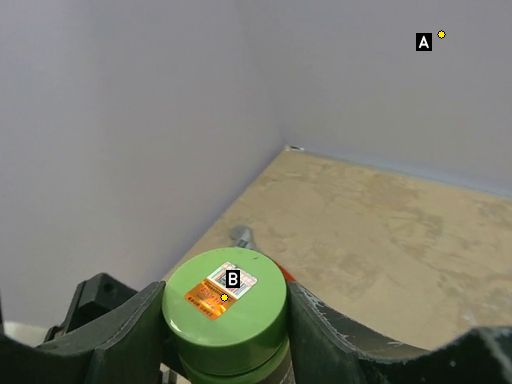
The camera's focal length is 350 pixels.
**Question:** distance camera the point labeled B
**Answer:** Roughly 5.0 inches from the viewpoint.

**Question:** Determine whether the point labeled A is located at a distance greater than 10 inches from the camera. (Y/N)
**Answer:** Y

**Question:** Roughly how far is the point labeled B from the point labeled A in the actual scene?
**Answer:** Somewhere around 22.3 inches.

